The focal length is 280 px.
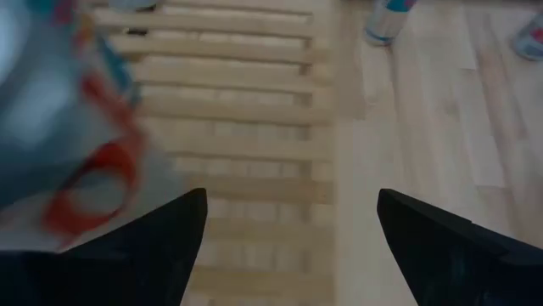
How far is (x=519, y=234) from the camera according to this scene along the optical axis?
33.2cm

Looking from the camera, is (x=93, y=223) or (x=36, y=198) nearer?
(x=36, y=198)

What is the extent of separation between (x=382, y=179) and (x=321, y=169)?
20.7cm

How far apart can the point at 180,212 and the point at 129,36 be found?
0.636ft

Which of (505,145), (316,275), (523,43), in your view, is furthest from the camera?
(523,43)

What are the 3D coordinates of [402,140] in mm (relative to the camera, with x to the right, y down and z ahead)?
(177, -20, 375)

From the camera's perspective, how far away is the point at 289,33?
0.22 meters

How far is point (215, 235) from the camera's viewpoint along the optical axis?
0.16m

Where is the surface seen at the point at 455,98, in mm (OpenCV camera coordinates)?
(270, -85, 404)

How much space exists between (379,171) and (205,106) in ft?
0.84

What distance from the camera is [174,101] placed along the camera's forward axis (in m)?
0.19

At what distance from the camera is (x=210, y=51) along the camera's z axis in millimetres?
209

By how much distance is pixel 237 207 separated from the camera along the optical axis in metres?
0.17

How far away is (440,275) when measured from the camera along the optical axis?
7.5cm

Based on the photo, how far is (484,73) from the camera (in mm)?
424

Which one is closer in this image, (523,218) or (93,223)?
(93,223)

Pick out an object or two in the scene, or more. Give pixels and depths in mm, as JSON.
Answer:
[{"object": "can", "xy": [69, 127], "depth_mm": 96}]

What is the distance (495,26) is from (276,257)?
55.7 centimetres
